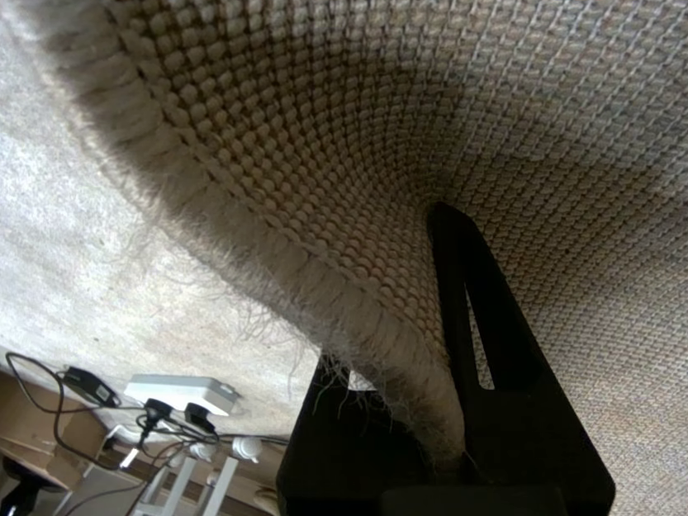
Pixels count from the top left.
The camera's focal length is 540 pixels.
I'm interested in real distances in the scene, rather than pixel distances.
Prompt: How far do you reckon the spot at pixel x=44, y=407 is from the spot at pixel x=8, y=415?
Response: ~61 mm

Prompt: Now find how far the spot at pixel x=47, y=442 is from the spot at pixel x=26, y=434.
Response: ~38 mm

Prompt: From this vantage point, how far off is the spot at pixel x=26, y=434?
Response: ~1020 mm

